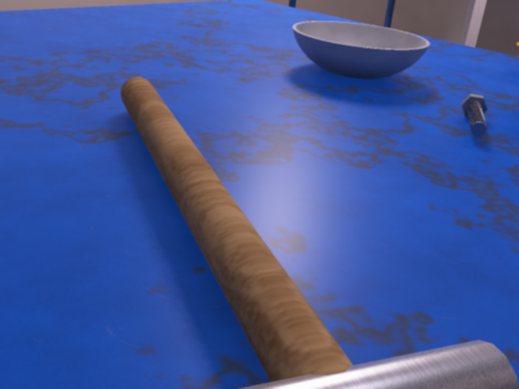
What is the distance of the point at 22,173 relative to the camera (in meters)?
0.328

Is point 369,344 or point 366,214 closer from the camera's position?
point 369,344

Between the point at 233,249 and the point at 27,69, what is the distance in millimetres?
372

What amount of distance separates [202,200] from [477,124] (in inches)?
10.77

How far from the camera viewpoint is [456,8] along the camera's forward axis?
16.525 ft

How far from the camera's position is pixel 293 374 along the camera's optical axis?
0.174m

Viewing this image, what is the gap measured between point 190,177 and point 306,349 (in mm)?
130

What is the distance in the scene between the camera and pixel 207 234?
9.74 inches

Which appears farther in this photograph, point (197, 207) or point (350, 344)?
point (197, 207)

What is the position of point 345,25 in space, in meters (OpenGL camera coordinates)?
(0.099, 0.194, -0.675)

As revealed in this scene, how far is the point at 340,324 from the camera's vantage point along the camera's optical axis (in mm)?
232

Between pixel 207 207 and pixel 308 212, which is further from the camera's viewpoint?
pixel 308 212

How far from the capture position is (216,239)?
0.240 meters

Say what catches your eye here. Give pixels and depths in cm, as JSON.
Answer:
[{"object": "bolt", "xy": [475, 113], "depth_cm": 47.1}]

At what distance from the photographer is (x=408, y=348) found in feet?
0.731

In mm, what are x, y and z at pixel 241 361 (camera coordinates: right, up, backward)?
(-6, -59, -207)

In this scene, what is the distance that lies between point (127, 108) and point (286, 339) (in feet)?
0.880

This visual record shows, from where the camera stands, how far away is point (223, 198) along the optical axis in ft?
0.869
